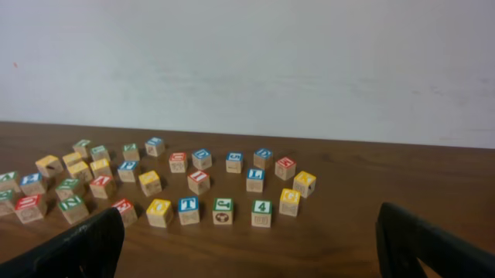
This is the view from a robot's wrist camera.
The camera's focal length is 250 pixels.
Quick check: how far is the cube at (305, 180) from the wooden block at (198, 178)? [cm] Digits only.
19.2
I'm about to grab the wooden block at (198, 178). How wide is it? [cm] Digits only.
4.4
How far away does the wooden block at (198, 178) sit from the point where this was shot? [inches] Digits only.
17.9
